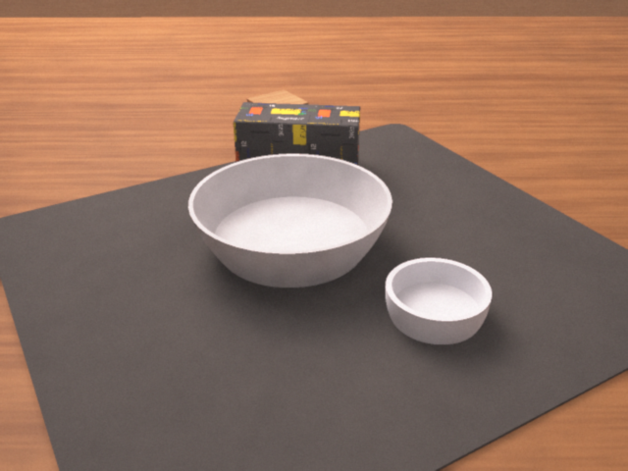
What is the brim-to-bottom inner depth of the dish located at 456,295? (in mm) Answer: 15
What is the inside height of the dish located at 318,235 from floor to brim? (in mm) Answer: 28
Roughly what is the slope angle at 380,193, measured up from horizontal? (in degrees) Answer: 73
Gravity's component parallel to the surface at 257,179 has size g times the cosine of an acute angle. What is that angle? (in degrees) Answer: 23
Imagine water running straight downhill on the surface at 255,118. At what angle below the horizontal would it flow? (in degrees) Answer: 2
